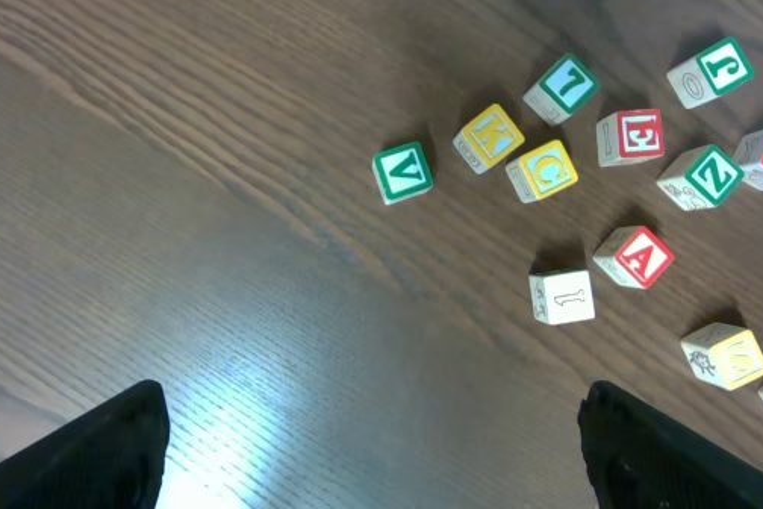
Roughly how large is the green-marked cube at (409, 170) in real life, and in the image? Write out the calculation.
Physical span ≈ 3.2 cm
Opposite edges: (378, 181), (427, 164)
Apparent span = sqrt((427 - 378)^2 + (181 - 164)^2) = 52 px
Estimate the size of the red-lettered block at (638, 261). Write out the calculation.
Physical span ≈ 3.8 cm
Opposite edges: (610, 235), (657, 278)
Apparent span = sqrt((657 - 610)^2 + (278 - 235)^2) = 64 px
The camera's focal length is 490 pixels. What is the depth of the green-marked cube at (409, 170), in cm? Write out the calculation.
Depth = focal length * physical span / apparent span = 490 * 3.2 / 52 = 30.2 cm
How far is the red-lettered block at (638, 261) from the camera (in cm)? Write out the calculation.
Depth = focal length * physical span / apparent span = 490 * 3.8 / 64 = 29.1 cm
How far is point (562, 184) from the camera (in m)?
0.306
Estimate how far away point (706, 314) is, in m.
0.337
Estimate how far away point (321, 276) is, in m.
0.332
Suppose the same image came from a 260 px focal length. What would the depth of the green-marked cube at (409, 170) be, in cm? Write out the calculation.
Depth = focal length * physical span / apparent span = 260 * 3.2 / 52 = 16.0 cm
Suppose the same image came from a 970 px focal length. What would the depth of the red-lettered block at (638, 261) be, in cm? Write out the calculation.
Depth = focal length * physical span / apparent span = 970 * 3.8 / 64 = 57.6 cm
